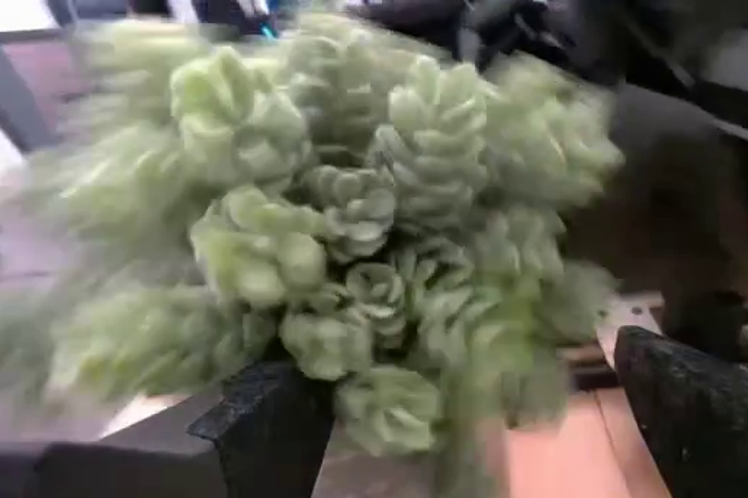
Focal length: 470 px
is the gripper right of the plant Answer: Yes
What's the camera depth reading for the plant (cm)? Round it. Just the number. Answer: 9
